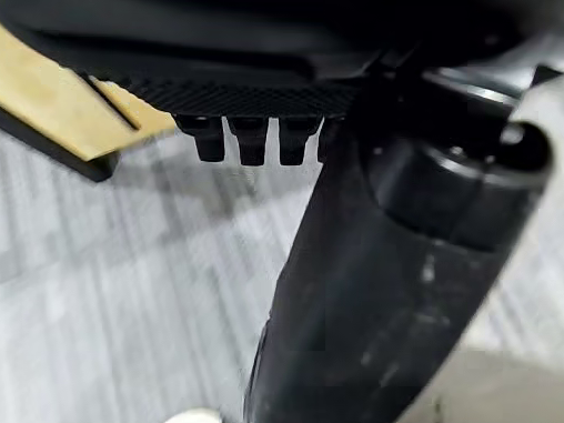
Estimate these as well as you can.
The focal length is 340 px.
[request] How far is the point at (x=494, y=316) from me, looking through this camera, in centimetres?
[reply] Somewhere near 56.6 cm.
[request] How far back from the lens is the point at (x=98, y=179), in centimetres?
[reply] Close to 67.1 cm.
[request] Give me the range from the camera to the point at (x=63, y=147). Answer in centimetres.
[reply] It's about 53.9 cm away.
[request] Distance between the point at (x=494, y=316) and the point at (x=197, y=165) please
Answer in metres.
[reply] They're about 0.601 m apart.
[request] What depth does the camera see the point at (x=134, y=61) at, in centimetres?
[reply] Around 5.8 cm.
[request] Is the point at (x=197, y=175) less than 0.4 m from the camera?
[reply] no
